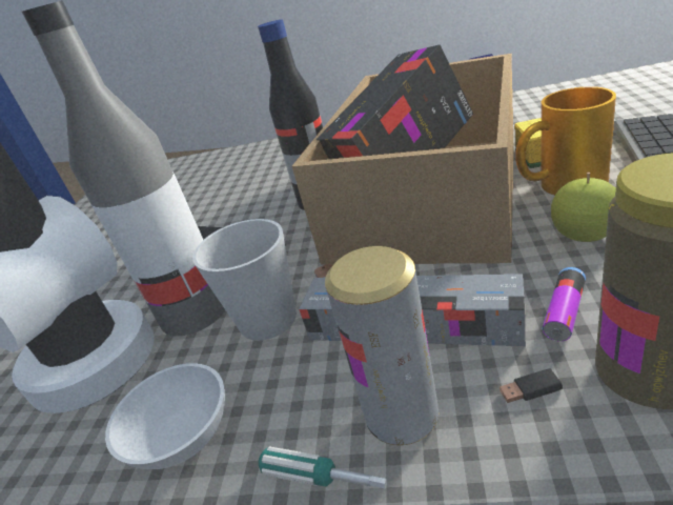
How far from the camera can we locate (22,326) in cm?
37.9

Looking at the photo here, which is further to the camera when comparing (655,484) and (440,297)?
(440,297)

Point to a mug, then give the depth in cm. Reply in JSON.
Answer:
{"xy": [571, 137], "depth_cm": 50.3}

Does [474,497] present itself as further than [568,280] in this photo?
No

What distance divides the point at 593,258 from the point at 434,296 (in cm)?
16.9

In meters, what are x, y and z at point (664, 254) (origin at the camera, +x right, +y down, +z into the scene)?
(0.168, 0.001, 0.249)

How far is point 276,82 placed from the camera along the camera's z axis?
0.576 m

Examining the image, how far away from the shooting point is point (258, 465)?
34.5cm

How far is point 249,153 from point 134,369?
0.546 meters

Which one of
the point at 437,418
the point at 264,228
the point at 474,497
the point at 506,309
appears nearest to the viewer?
the point at 474,497

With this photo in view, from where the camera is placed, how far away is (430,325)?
1.286 ft

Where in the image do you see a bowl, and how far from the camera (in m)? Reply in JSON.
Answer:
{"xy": [166, 417], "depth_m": 0.396}

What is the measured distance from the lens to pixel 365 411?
328 mm

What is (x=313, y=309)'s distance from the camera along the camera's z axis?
0.417 meters

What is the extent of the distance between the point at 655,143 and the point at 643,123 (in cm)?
7.0

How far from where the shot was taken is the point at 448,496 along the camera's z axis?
0.297 meters

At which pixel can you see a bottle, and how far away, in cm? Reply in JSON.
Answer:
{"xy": [127, 182], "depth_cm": 40.2}

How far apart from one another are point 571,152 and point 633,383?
0.935 feet

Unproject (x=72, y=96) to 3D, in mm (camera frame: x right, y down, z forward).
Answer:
(-208, -123, 382)

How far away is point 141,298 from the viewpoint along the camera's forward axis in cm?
56.7
